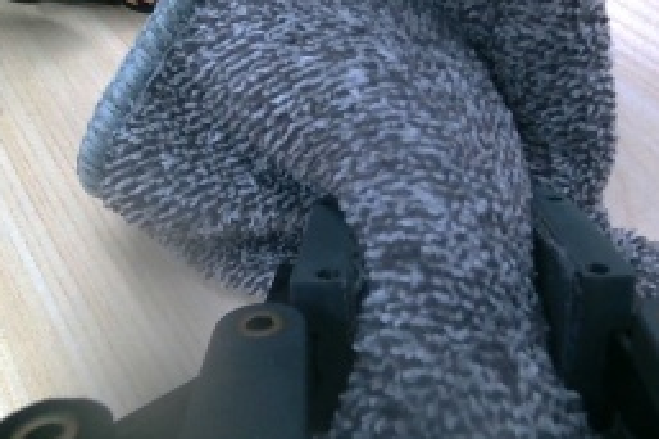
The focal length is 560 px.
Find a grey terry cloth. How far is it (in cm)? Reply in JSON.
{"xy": [365, 65], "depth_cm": 8.5}
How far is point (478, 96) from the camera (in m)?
0.089
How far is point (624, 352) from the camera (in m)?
0.069
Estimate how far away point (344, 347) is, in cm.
7.0
